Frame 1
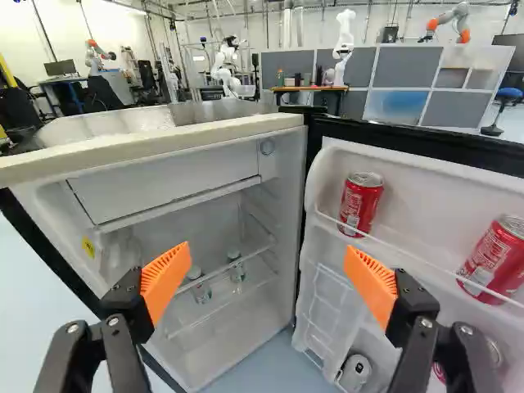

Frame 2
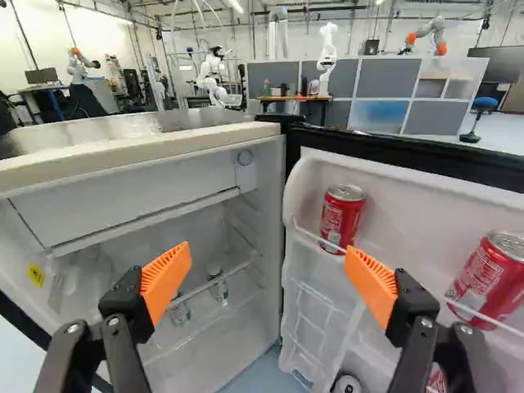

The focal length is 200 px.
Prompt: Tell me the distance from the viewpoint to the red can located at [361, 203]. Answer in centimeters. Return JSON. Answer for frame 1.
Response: {"estimate_cm": 29.8}

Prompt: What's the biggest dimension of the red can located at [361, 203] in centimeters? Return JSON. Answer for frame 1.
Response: {"estimate_cm": 10.7}

